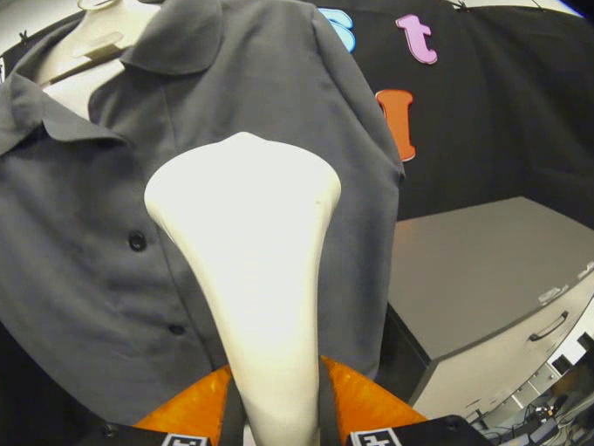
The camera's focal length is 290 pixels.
Guess how far the dark grey button-up shirt at <80, 210> is from the lens.
around 0.204 m
What is the depth value of the white garment steamer at <250, 245>?
around 0.112 m
Give me the depth of the grey cabinet at <490, 271>.
around 0.363 m
distance from camera to the surface at <228, 134>?
around 0.225 m
Find the distance between the surface at <153, 140> and the camera.
around 0.206 m
Estimate how far from the lens the surface at <463, 188> is.
around 1.177 m
What's the range from the camera to the surface at <51, 239>?
around 0.200 m
Which of these two is further from the camera: the surface at <289, 273>, the surface at <297, 66>?
the surface at <297, 66>
